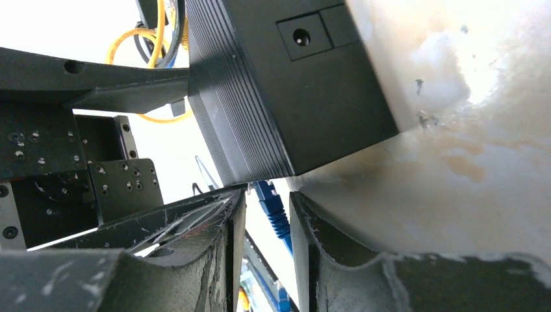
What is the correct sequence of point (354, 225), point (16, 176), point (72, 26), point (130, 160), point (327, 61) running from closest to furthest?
point (327, 61) → point (354, 225) → point (16, 176) → point (130, 160) → point (72, 26)

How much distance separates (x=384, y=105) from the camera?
0.208 feet

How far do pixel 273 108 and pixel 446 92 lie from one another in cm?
3.3

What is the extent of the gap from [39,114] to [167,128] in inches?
27.17

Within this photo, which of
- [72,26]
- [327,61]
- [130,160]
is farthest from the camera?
[72,26]

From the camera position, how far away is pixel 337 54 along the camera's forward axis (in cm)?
6.2

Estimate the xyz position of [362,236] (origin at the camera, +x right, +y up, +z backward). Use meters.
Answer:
(0.031, -0.028, -0.101)

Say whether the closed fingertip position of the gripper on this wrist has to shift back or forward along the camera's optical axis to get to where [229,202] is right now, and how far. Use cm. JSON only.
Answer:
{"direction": "back", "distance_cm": 2.6}

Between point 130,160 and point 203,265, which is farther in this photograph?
point 130,160

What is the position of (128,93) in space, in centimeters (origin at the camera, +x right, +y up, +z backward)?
(-8.7, 3.8, -16.5)

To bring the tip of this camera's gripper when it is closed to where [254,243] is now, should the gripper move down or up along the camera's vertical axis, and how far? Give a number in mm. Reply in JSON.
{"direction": "down", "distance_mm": 95}

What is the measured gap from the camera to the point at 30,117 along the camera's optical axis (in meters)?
0.144

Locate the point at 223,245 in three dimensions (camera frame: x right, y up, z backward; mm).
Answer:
(-16, -27, -86)

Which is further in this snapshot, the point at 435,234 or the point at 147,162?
the point at 147,162

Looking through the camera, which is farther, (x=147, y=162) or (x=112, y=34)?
(x=112, y=34)

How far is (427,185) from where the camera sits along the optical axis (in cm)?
6.4

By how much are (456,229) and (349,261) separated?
0.080 feet

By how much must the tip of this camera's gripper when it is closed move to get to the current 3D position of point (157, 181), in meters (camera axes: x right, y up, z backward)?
(-0.085, 0.003, -0.061)

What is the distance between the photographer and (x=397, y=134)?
0.066 metres

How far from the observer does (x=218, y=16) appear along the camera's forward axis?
0.068m

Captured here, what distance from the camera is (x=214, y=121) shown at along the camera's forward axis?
0.136 metres

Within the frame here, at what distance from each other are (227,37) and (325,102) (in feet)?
0.094

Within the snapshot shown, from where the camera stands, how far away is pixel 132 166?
0.195 m

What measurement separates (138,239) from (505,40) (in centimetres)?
16.4

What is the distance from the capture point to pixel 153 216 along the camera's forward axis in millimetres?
153

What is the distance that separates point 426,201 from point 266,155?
1.60 inches

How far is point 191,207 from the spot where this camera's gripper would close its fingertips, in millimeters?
46
